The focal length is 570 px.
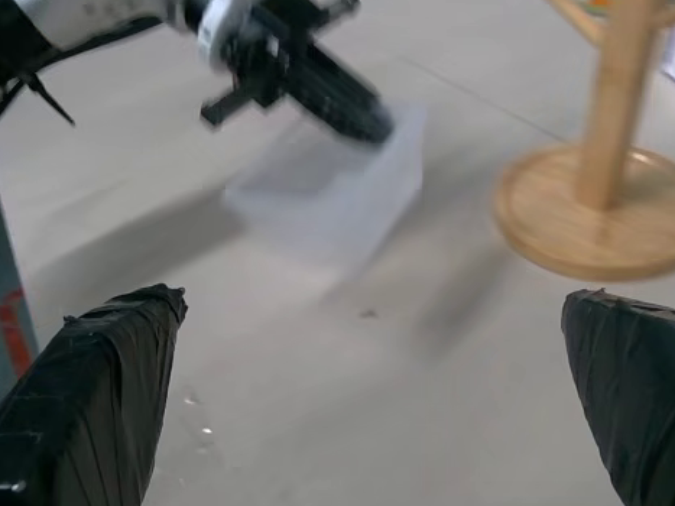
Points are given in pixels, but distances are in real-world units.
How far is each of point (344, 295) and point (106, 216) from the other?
209mm

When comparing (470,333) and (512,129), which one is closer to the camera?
(470,333)

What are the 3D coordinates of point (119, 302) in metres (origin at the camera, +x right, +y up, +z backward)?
(-0.034, -0.008, -0.087)

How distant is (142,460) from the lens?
0.266 ft

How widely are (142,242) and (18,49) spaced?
0.151 meters

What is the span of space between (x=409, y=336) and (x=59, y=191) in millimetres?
320

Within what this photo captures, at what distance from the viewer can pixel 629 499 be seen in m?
0.080

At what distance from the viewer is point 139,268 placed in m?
0.379

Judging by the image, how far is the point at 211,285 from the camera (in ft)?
1.169

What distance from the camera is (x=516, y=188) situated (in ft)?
1.243

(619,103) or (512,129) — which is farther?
(512,129)

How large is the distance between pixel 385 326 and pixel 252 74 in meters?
0.151

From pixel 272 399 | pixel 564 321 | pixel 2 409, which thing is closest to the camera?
pixel 2 409

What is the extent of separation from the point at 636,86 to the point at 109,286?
32.9cm

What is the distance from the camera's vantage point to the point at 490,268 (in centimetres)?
34.2

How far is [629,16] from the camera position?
0.885ft

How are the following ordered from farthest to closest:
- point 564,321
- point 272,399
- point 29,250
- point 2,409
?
1. point 29,250
2. point 272,399
3. point 564,321
4. point 2,409

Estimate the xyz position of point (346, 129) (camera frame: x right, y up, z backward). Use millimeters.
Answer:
(4, 65, -303)

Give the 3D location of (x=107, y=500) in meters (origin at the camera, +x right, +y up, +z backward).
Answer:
(-0.028, -0.030, -0.068)

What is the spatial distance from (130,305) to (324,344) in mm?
233

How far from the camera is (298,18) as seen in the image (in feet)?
0.893

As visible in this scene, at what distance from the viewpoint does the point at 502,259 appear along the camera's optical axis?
34.6 cm
